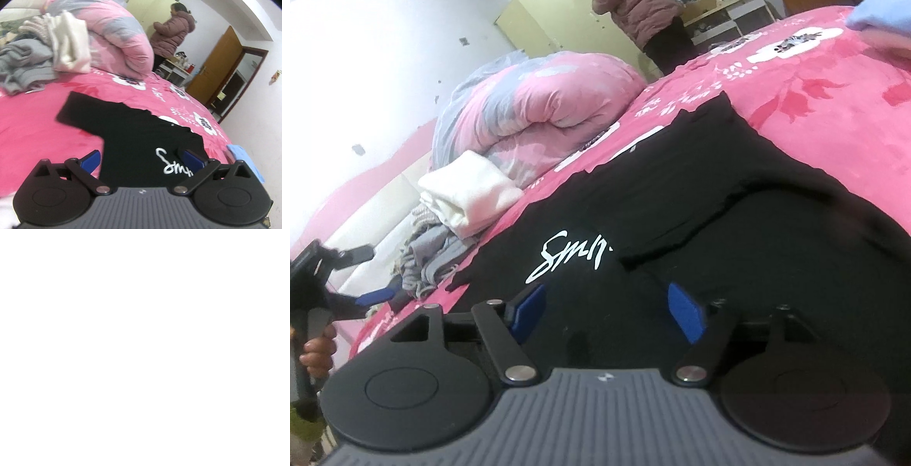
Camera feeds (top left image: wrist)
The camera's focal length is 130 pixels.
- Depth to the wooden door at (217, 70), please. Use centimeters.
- 210.3 cm
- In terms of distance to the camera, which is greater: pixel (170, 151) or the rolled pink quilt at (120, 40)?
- The rolled pink quilt at (120, 40)
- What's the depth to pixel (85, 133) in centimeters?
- 27.5 cm
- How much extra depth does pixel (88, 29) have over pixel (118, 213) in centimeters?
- 47.1 cm
